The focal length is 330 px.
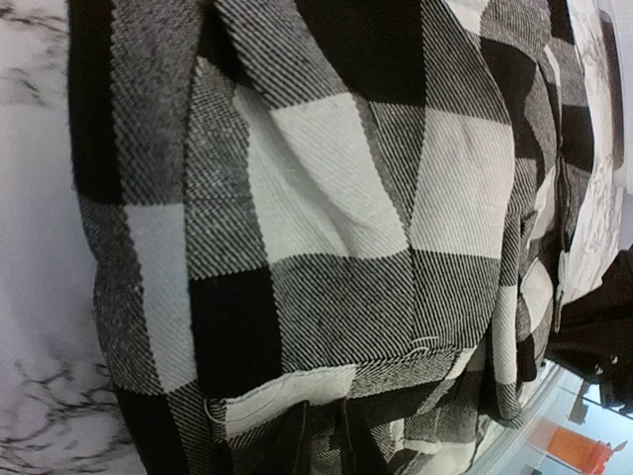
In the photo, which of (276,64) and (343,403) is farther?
(343,403)

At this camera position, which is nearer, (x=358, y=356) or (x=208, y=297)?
(x=208, y=297)

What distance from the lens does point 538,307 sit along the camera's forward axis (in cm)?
14.3

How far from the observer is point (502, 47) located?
0.294 feet

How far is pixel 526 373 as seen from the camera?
0.473ft

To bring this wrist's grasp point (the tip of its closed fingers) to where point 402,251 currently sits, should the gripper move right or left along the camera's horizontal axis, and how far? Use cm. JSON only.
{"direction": "right", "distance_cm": 1.8}

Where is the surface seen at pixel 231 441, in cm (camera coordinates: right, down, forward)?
(-2.2, 4.9, 7.0)

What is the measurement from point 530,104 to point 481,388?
4.59 inches

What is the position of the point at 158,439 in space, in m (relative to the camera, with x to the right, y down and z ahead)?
(-0.037, 0.044, 0.060)

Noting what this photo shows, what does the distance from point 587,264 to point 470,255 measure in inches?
13.16

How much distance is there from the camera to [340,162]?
6.6 centimetres

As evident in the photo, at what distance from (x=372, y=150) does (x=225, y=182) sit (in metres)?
0.04

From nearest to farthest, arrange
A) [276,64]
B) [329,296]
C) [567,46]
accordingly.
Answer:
[276,64] → [329,296] → [567,46]

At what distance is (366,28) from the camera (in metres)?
0.07

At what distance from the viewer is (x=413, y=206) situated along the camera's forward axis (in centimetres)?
8.0

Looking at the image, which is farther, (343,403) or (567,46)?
(567,46)

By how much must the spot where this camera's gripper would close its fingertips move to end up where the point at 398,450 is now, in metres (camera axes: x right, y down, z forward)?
(0.029, 0.029, 0.021)

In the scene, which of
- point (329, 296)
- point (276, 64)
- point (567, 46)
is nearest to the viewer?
point (276, 64)

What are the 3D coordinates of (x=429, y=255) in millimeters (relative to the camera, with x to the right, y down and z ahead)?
(27, 3, 83)

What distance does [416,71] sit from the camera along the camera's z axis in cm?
7.2

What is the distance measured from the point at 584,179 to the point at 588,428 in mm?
3107

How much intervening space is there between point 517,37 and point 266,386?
14.3 centimetres

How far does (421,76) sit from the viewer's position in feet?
0.24

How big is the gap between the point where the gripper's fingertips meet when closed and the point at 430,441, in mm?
64

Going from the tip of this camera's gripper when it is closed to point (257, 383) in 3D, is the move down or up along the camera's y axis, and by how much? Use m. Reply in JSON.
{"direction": "up", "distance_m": 0.022}

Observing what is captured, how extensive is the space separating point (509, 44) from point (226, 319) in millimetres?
125

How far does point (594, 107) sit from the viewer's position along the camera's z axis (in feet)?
0.81
